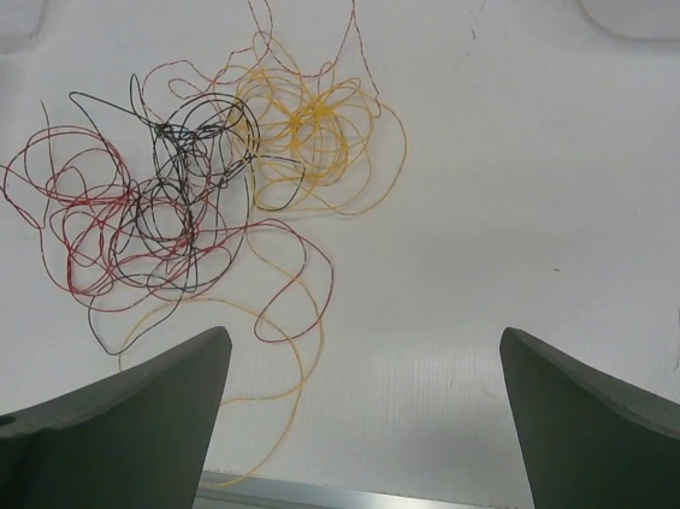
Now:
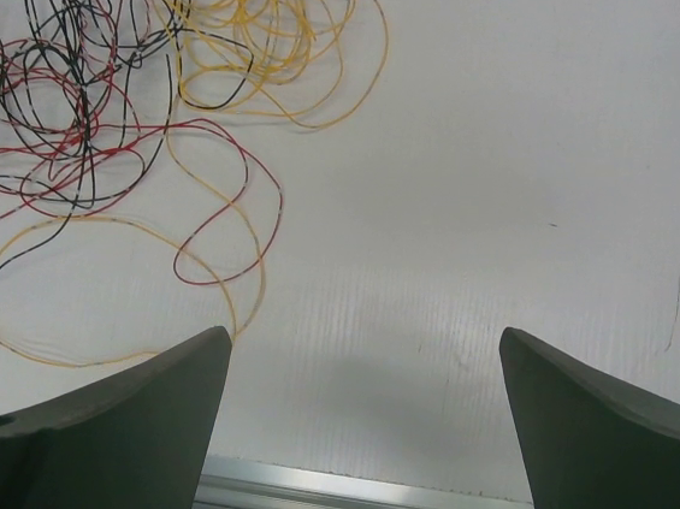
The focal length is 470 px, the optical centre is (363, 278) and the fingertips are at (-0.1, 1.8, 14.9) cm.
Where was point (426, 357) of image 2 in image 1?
[458, 390]
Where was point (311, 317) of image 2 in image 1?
[361, 362]
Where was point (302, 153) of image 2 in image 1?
[346, 235]
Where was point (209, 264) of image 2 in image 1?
[280, 326]
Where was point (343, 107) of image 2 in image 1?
[375, 196]
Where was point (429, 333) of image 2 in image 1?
[458, 370]
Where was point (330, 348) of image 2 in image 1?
[378, 387]
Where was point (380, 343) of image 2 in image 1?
[419, 380]
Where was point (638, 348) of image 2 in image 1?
[648, 369]
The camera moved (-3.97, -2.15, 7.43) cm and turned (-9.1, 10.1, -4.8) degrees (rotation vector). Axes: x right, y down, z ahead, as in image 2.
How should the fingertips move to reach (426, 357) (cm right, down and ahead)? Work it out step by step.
In image 1: (458, 390)
Lens distortion: small
Without the rotation = (458, 390) rotated by (9.1, -10.1, 4.8) degrees = (366, 316)
Parallax in x = 366 - 426 = -60 px
Pixels from centre = 366 - 363 = 3 px
Depth = (focal length * move right - pixels from centre * move ahead) / parallax = (470 * (-3.97) - 3 * 7.43) / (-60) = (-1865.9 - 22.29) / (-60) = -1888.19 / (-60) = 31.5 cm
Right of the camera = (x - centre x) * depth / focal length = (426 - 363) * 31.5 / 470 = 4.2 cm
Down from the camera = (y - centre y) * depth / focal length = (357 - 278) * 31.5 / 470 = 5.3 cm
Offset = (right, down, depth) - fingertips = (4.2, 5.3, 31.5) - (-0.1, 1.8, 14.9) = (4.3, 3.5, 16.6) cm
Would the fingertips close on that exact spot? no
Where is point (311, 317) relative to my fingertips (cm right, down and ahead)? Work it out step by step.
In image 1: (361, 362)
Lens distortion: small
Without the rotation = (361, 362) rotated by (9.1, -10.1, 4.8) degrees = (274, 283)
Parallax in x = 274 - 311 = -37 px
Pixels from centre = 274 - 363 = -89 px
Depth = (focal length * move right - pixels from centre * move ahead) / parallax = (470 * (-3.97) - (-89) * 7.43) / (-37) = (-1865.9 - (-661.27)) / (-37) = -1204.63 / (-37) = 32.6 cm
Right of the camera = (x - centre x) * depth / focal length = (311 - 363) * 32.6 / 470 = -3.6 cm
Down from the camera = (y - centre y) * depth / focal length = (317 - 278) * 32.6 / 470 = 2.7 cm
Offset = (right, down, depth) - fingertips = (-3.6, 2.7, 32.6) - (-0.1, 1.8, 14.9) = (-3.5, 0.9, 17.7) cm
Would the fingertips close on that exact spot? no
